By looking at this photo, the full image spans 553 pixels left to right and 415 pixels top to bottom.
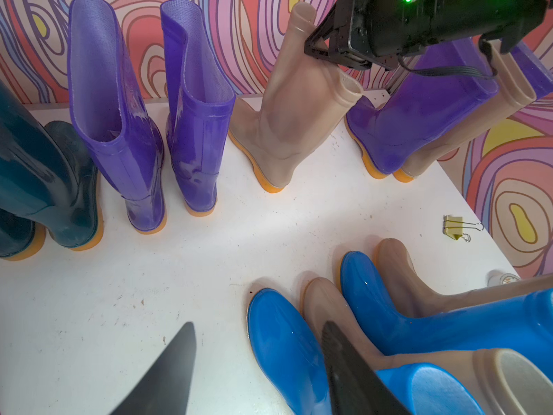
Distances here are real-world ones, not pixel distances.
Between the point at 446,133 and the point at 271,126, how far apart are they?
36.7cm

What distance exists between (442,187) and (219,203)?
1.969 ft

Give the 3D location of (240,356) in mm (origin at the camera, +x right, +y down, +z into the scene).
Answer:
(-58, 216, 361)

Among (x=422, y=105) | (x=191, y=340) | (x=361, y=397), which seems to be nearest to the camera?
(x=361, y=397)

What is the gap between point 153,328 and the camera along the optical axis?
341 millimetres

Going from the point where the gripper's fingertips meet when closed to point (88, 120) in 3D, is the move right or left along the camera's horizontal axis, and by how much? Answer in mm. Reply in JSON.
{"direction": "left", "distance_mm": 138}

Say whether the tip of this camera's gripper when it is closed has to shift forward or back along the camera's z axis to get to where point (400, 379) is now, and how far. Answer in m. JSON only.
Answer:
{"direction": "forward", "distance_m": 0.057}

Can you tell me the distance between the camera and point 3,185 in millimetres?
186

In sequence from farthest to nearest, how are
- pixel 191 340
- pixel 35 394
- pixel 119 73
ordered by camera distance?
pixel 35 394, pixel 119 73, pixel 191 340

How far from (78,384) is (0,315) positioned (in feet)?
0.473

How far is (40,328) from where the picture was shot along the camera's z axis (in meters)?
0.301

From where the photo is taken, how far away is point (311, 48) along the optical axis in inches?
11.60

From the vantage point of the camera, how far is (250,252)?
0.436m

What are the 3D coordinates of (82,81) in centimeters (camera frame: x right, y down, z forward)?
(-15.7, -9.5, 17.4)

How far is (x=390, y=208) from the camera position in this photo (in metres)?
0.582

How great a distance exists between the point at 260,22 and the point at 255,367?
0.637m

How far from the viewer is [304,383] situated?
1.028 feet

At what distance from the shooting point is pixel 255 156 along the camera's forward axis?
0.490m

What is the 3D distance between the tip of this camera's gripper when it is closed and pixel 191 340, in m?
0.028

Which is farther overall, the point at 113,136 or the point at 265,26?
the point at 265,26

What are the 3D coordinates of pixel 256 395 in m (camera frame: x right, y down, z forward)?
(-0.030, 0.260, 0.346)

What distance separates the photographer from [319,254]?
47.6 centimetres

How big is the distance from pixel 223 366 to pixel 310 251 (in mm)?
239

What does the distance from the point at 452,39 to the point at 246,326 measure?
0.411m

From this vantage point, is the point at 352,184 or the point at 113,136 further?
the point at 352,184

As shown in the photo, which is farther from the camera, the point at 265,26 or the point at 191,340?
the point at 265,26

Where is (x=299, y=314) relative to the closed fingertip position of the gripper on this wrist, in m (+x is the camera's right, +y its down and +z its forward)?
(0.043, 0.112, 0.285)
